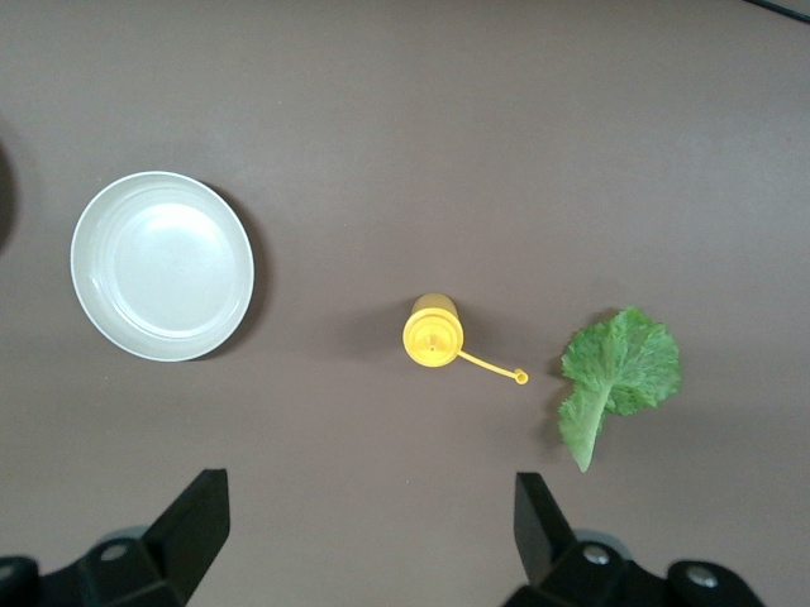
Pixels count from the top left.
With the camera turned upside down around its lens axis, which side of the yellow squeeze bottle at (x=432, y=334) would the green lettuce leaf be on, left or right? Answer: left
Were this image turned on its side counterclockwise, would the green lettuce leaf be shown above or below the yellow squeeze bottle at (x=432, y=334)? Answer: above
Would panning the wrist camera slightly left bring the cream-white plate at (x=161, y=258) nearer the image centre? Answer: yes
